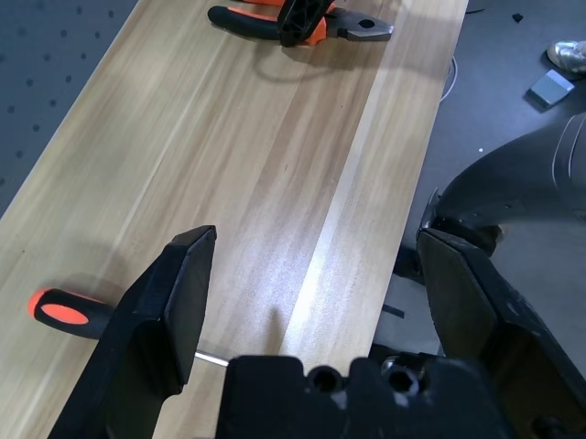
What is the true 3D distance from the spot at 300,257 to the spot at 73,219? 173 millimetres
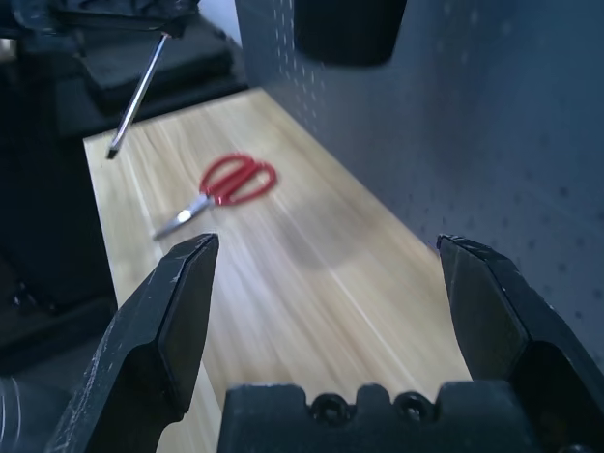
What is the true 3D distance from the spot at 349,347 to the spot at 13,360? 1037 millimetres
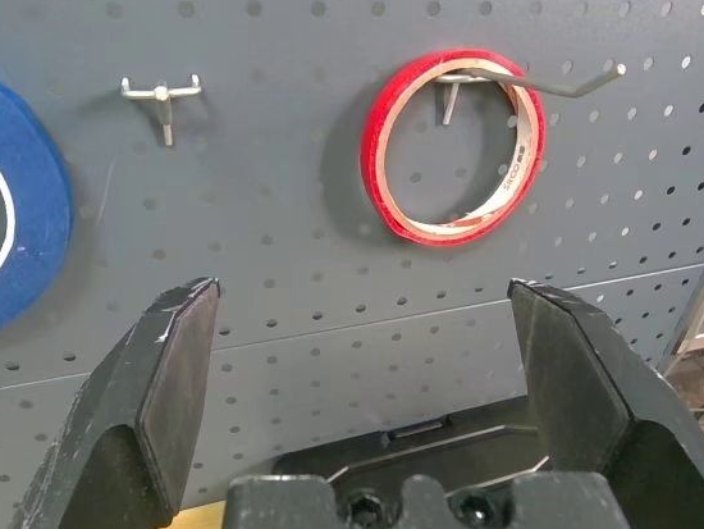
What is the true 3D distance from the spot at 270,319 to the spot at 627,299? 248 millimetres
